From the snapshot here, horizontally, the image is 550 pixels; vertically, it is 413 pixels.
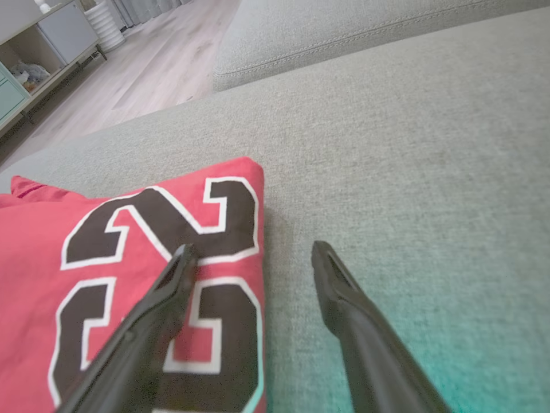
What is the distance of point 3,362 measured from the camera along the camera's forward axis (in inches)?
3.99

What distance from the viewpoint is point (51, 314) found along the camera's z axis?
0.098 meters

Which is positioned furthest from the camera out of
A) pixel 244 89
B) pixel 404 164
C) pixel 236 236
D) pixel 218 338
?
pixel 244 89

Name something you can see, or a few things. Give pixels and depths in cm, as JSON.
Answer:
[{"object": "numerals", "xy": [169, 240], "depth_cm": 9.9}]

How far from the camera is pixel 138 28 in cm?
306.0

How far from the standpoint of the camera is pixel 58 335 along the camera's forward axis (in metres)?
0.090

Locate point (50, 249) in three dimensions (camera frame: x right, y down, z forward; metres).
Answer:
(-0.096, 0.018, 0.110)

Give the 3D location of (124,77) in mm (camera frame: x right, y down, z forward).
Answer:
(-1056, -907, 1951)

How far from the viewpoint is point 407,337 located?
9.3cm

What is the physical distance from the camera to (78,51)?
2.237 m

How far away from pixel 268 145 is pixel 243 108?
7.4 cm

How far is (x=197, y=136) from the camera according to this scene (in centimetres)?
23.1

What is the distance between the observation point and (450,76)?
0.599ft

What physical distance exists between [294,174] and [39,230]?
5.17 inches

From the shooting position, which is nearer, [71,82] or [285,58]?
[285,58]

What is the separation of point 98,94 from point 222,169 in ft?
7.364

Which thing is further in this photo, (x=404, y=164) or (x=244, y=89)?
(x=244, y=89)

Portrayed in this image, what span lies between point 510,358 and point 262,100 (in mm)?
222
